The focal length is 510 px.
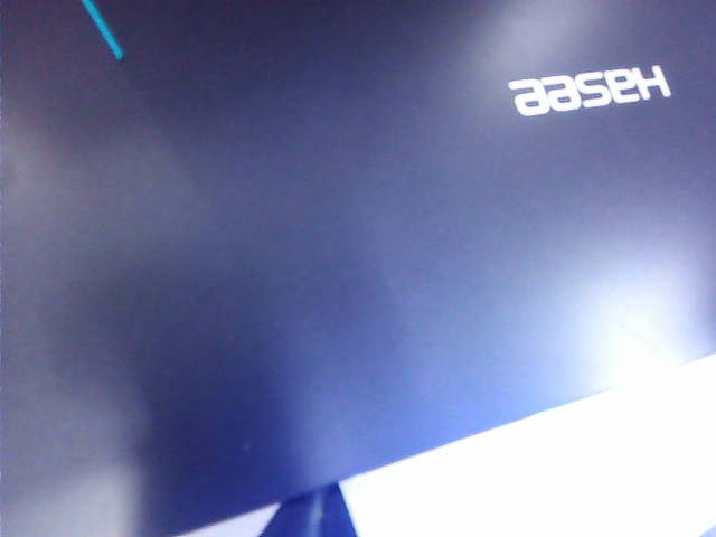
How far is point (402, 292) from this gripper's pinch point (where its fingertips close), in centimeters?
3.8

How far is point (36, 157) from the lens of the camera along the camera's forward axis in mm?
119

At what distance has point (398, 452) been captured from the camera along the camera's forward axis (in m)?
0.09

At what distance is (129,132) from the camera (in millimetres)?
125

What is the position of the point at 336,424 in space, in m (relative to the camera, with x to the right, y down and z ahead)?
(-0.006, 0.028, 0.090)

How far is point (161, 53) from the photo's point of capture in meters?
0.13

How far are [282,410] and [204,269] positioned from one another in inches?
1.25

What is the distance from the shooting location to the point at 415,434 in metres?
0.09

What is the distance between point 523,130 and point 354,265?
0.187 ft

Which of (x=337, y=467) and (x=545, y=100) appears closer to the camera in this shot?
(x=337, y=467)

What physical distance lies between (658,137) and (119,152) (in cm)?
13.7

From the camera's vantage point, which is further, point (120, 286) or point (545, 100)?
point (545, 100)

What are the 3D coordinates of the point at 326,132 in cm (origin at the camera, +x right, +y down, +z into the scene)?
(-0.9, -3.0, 11.2)

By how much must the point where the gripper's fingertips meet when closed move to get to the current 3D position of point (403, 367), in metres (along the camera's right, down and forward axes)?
(0.016, -0.019, 0.003)

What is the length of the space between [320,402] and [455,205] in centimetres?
5.2

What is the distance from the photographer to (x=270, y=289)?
99 mm

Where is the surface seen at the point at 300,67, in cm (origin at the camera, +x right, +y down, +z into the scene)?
(-1.5, -4.7, 11.7)

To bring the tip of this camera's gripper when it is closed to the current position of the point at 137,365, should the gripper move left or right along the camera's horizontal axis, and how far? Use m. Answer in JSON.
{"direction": "left", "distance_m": 0.033}

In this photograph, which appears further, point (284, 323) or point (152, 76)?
point (152, 76)

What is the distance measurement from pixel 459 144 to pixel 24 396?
0.10 meters

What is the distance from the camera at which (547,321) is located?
10.8 centimetres

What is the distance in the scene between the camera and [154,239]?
10.1 cm

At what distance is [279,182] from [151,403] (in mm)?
49

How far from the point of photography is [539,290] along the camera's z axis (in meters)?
0.11
